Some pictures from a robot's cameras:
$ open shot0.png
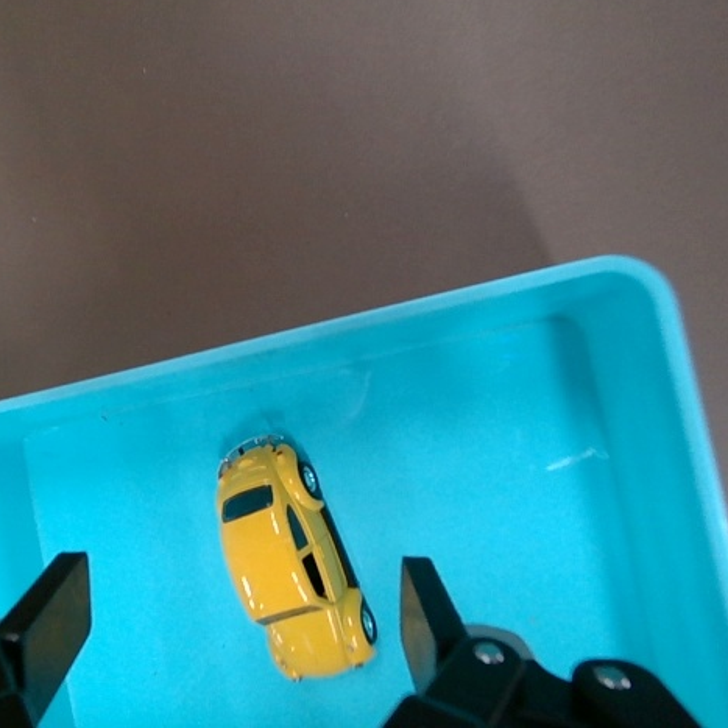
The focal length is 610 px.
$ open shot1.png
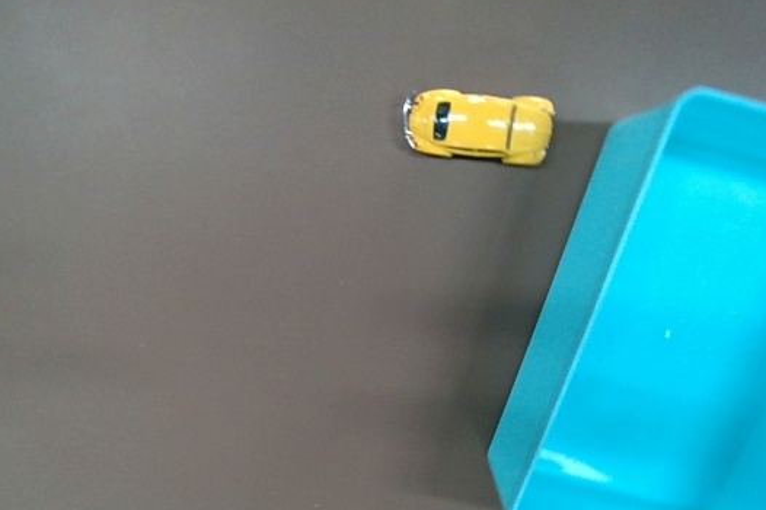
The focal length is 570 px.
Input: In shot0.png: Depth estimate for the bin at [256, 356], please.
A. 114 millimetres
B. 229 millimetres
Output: B.
